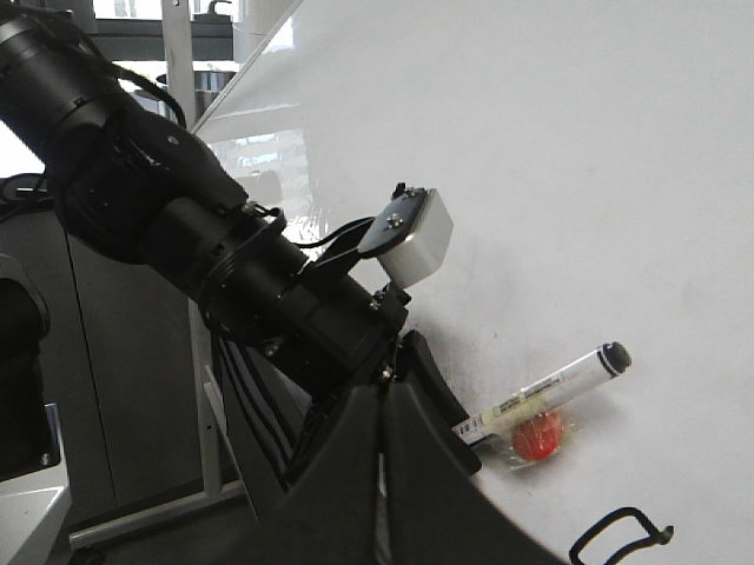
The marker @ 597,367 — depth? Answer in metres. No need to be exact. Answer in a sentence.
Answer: The marker @ 597,367 appears at a camera distance of 0.28 metres.
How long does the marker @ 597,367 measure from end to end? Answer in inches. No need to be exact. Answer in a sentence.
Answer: Physically, the marker @ 597,367 is about 4 inches in length.
